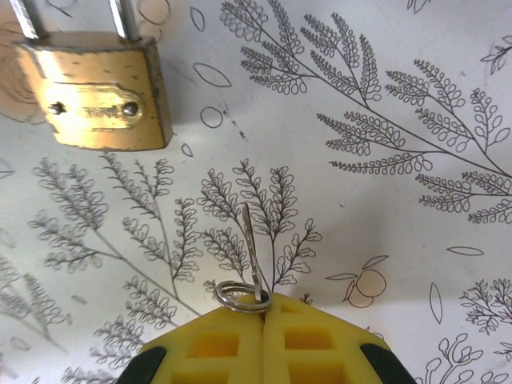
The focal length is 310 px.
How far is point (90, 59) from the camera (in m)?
0.065
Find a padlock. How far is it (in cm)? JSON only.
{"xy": [97, 82], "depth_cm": 6.8}
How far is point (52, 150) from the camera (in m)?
0.091
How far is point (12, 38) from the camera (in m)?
0.085
